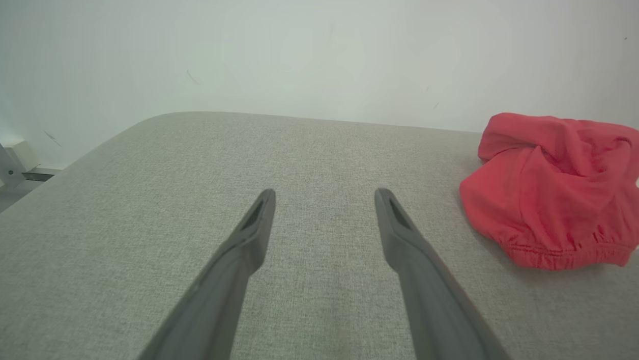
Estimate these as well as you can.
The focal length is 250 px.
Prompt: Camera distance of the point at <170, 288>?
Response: ~173 millimetres.

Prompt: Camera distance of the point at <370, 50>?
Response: ~554 millimetres.

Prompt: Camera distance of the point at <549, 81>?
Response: ~568 millimetres.

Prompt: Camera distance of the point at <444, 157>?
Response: ~339 millimetres.

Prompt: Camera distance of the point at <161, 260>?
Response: ~190 millimetres.

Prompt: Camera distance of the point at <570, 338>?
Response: ~157 millimetres.

